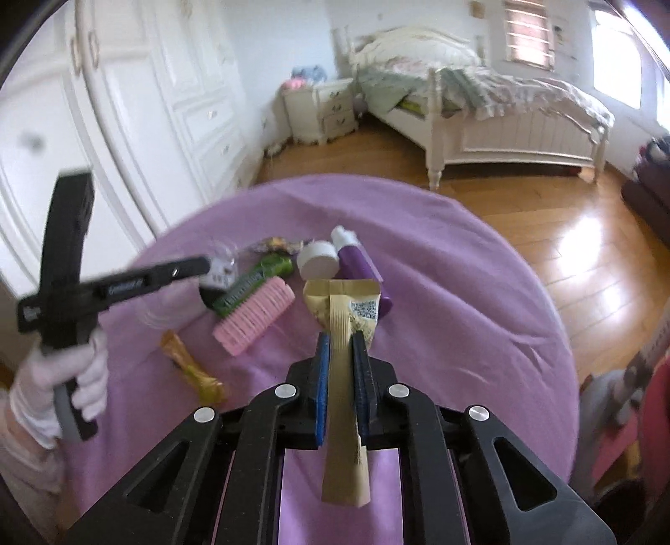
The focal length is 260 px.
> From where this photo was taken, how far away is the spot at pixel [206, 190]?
The depth is 37.9 inches.
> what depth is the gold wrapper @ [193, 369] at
Estimated at 7.1 inches.
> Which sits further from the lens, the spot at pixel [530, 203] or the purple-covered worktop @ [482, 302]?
My answer is the spot at pixel [530, 203].
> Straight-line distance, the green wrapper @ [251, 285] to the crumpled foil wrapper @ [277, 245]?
2.3 inches or so.
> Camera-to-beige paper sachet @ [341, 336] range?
I'd estimate 5.0 inches.
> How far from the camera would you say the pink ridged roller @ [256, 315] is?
Estimated at 8.1 inches.
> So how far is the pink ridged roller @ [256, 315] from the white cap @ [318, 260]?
2.8 inches
